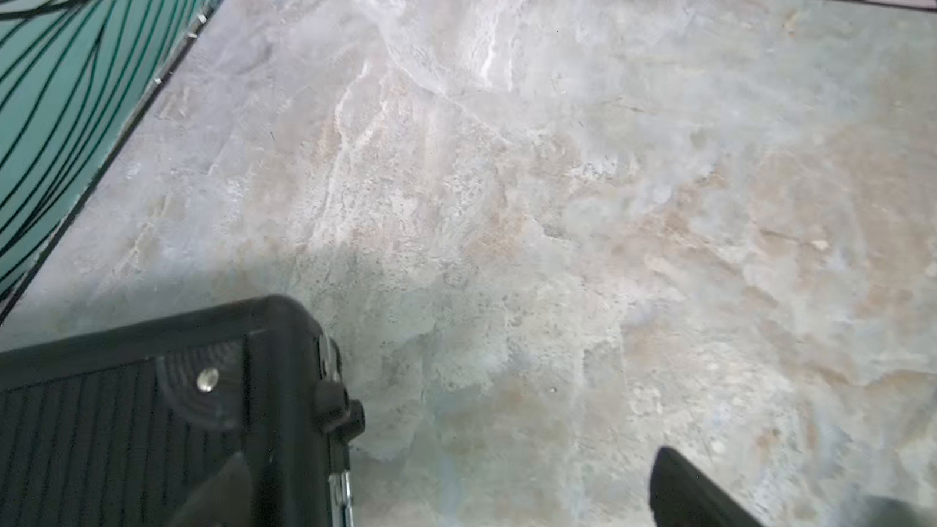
Q: How far is the case at [73, 428] from where the fingertips are? [centimeters]
A: 11.6 cm
